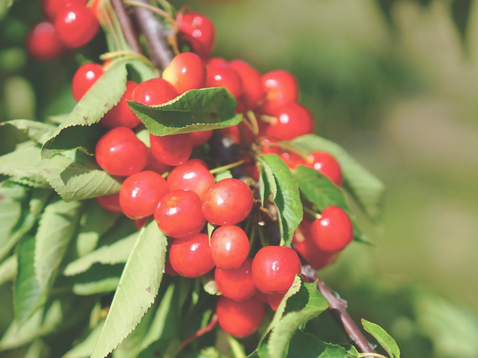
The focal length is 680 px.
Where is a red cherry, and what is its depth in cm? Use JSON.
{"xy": [121, 153], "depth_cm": 27.2}
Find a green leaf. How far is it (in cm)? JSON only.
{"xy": [133, 291], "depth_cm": 26.5}
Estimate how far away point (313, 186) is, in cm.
29.6
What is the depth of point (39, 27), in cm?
35.3
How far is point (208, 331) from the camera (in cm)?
31.4
